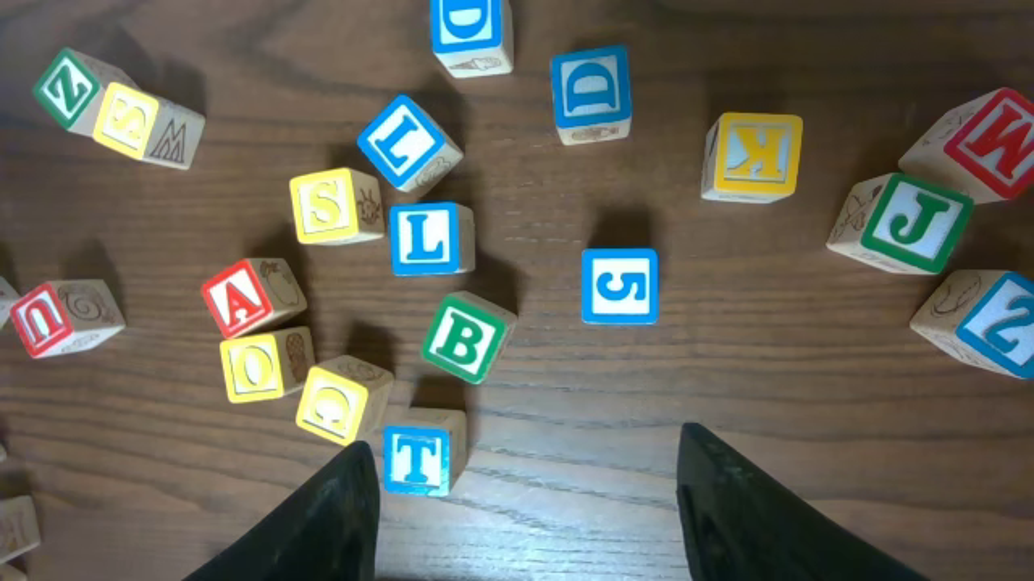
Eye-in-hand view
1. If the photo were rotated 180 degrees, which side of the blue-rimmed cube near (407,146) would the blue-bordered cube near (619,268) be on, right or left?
Left.
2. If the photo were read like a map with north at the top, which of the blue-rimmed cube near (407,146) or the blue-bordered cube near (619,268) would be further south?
The blue-bordered cube.
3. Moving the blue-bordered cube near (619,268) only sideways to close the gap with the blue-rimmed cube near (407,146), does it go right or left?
Left.
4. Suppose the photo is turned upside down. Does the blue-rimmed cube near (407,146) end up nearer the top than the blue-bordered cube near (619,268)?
No.
